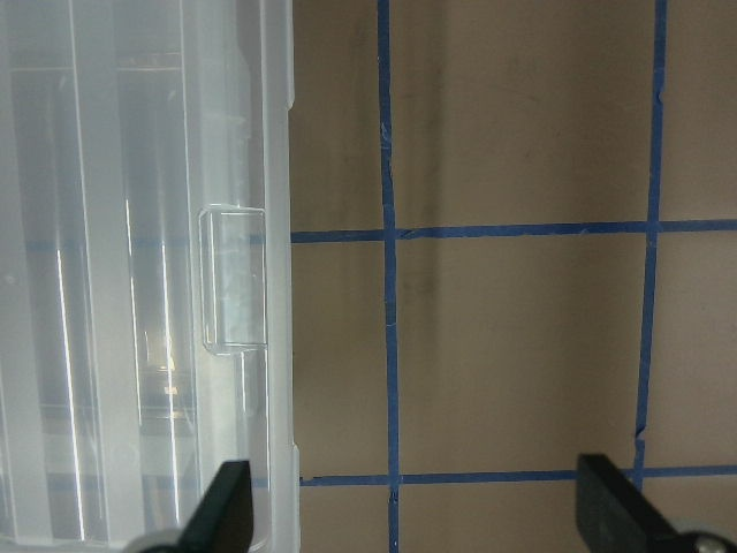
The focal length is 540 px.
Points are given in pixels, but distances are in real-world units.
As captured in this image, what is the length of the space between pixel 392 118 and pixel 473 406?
27.7 cm

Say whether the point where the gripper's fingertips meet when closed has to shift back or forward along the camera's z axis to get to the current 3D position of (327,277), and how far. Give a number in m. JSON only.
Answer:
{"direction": "forward", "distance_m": 0.330}

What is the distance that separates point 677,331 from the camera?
19.59 inches

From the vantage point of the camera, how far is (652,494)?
20.69 inches

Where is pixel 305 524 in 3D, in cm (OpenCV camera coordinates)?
(-6.4, 24.6, 53.2)

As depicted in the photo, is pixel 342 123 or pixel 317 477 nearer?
pixel 342 123

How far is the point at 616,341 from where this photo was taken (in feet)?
1.639

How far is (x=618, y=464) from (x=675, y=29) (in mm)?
400

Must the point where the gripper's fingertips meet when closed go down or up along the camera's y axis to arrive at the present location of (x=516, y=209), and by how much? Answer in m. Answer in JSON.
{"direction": "up", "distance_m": 0.120}

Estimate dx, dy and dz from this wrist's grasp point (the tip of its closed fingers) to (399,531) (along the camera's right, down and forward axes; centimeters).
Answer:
(1.7, 19.5, 37.2)

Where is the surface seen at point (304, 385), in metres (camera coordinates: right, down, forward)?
(-0.062, 0.102, 0.507)

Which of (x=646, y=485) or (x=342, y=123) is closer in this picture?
(x=342, y=123)

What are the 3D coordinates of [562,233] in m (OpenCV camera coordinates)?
(0.174, -0.041, 0.483)

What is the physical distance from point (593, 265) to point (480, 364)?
13.7 centimetres

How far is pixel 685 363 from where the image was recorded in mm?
503

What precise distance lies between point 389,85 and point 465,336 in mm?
236

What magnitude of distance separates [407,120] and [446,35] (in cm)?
7.7

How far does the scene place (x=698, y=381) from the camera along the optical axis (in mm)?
506

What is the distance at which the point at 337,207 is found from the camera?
18.88 inches

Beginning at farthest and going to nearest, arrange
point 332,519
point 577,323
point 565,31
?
point 332,519, point 577,323, point 565,31

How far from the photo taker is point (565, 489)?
0.524 metres

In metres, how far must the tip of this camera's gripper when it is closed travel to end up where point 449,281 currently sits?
0.340

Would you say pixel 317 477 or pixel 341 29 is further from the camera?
pixel 317 477

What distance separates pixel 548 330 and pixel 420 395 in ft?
0.441

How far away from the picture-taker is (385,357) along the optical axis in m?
0.503

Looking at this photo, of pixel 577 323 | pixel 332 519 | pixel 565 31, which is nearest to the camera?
pixel 565 31

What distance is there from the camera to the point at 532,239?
484 mm
